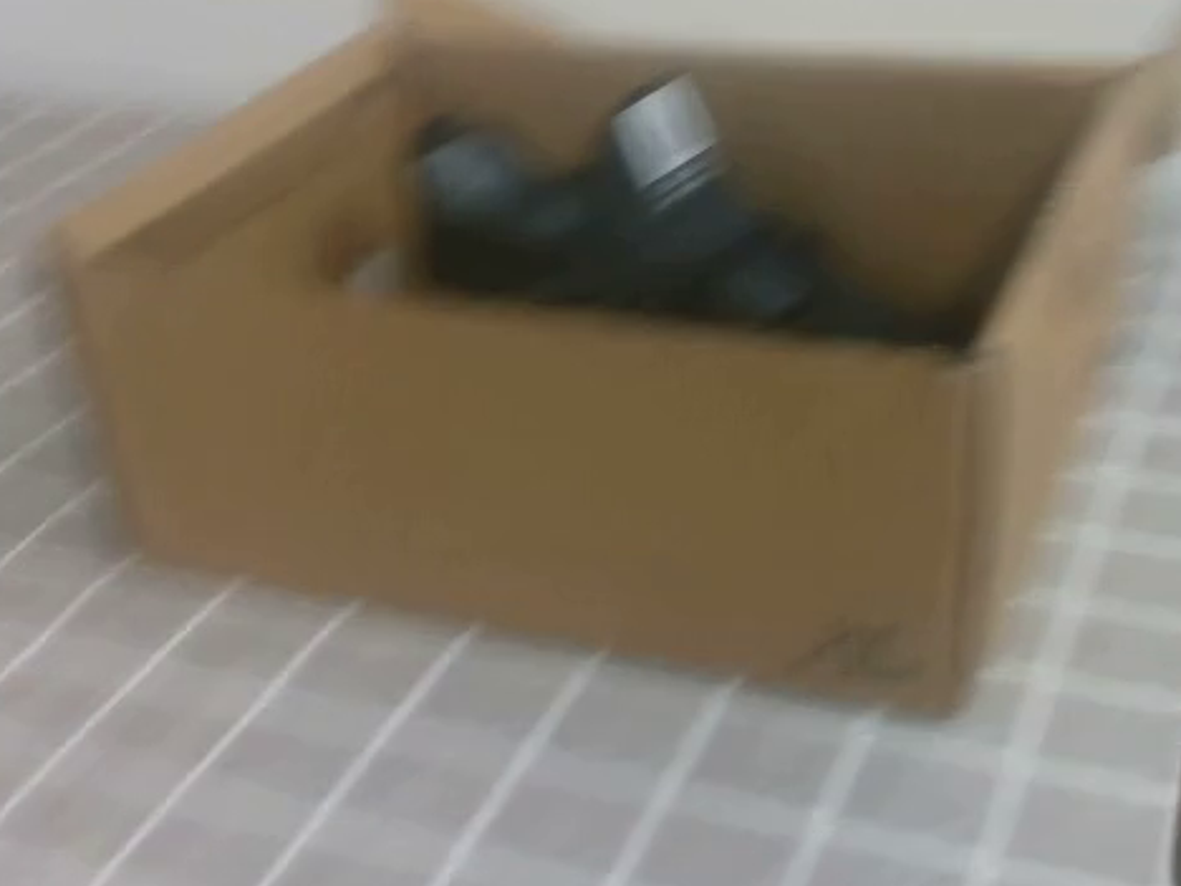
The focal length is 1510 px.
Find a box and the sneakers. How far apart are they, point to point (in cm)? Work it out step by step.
Box: pixel (533, 473), depth ~ 47.5 cm
Sneakers: pixel (634, 218), depth ~ 56.7 cm
Difference across the image ~ 10.0 cm
Depth difference = 56.7 - 47.5 = 9.2 cm
Total distance = sqrt(difference across the image**2 + depth difference**2) = sqrt(10.0**2 + 9.2**2) = 13.6 cm
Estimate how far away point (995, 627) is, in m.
0.468
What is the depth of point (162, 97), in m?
0.971
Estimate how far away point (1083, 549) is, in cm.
52.8
